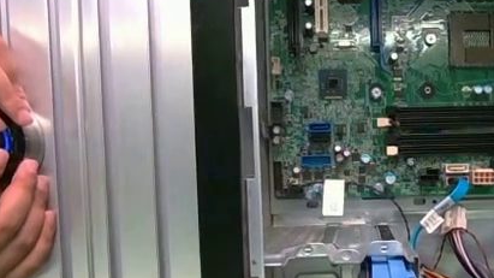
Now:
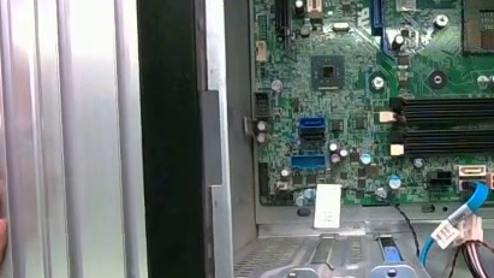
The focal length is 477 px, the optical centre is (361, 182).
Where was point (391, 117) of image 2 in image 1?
[387, 122]
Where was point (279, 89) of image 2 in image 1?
[291, 98]
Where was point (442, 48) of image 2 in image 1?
[431, 63]
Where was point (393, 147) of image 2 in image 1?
[389, 148]
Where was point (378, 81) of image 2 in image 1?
[376, 91]
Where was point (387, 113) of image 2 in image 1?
[384, 119]
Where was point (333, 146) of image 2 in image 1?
[338, 147]
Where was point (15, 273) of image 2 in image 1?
[62, 258]
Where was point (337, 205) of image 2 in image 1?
[341, 197]
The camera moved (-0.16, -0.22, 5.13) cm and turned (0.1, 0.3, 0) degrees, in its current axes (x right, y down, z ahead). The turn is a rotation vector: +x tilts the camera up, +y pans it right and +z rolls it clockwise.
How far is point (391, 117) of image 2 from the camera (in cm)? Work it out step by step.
Match in image 1: (387, 122)
Lens distortion: small
With the camera's turn undone = (387, 122) rotated by (-0.1, -0.3, 0) degrees = (384, 123)
Parallax in x = 384 - 391 = -7 px, too small to triangulate
Depth by eye ≈ 29.4 cm
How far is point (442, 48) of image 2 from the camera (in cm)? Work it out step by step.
Match in image 1: (431, 63)
Lens distortion: small
With the camera's turn undone = (431, 63) rotated by (-0.1, -0.3, 0) degrees = (428, 64)
Parallax in y = 64 - 48 = 16 px
Pixels from centre = 64 - 182 = -118 px
Depth = (focal length * move down - pixels from centre * move ahead) / parallax = (477 * (-0.22) - (-118) * 5.13) / 16 = (-104.94 - (-605.34)) / 16 = 500.4 / 16 = 31.3 cm
